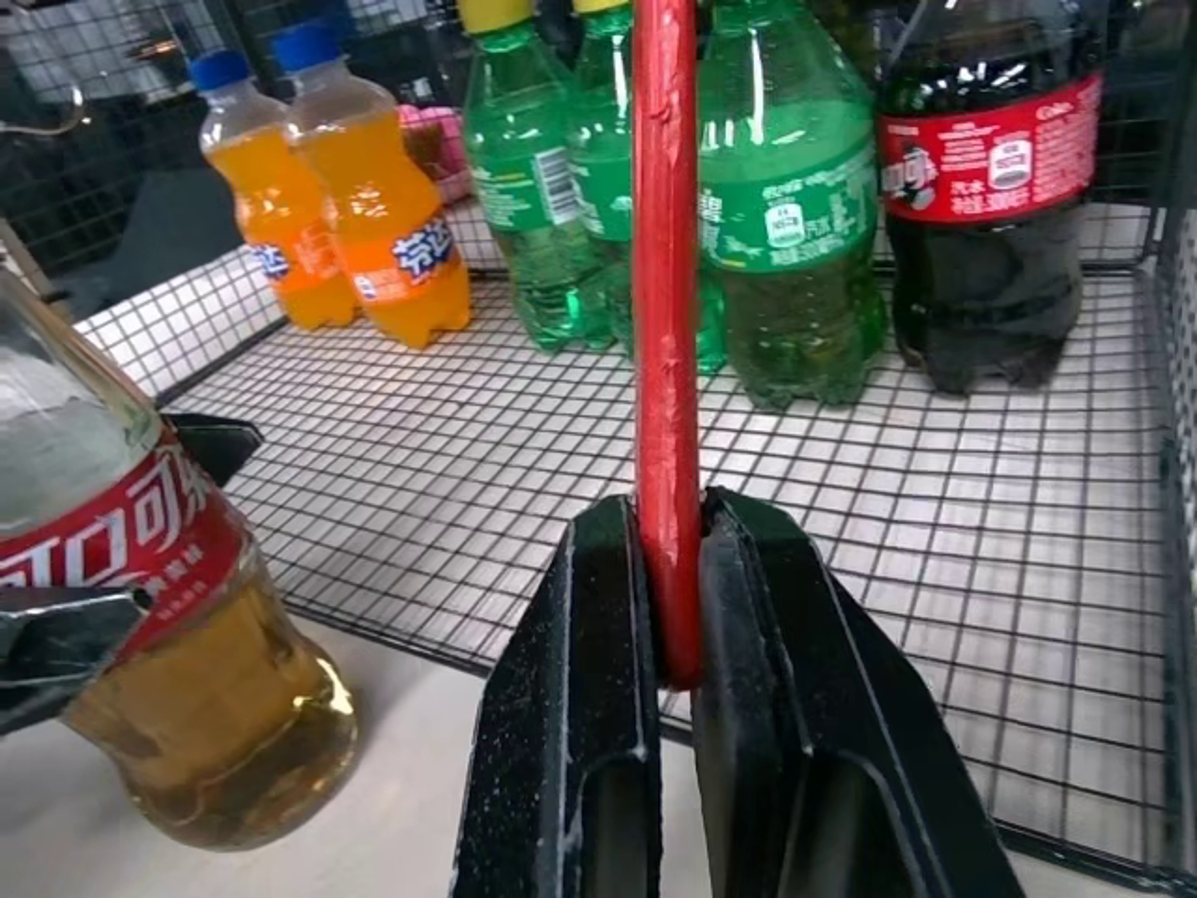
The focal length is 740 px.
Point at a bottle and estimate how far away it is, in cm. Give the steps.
Position in the image: (992, 92)
Opposite edges: (885, 196), (1083, 196)
Apparent size = 1083 - 885 = 198 px
Actual size ≈ 6.3 cm
Distance from the camera = focal length * actual size / apparent size = 740 * 6.3 / 198 = 23.5 cm
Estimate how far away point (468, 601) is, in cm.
25.1
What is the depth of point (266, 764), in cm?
19.5
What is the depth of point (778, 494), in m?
0.258
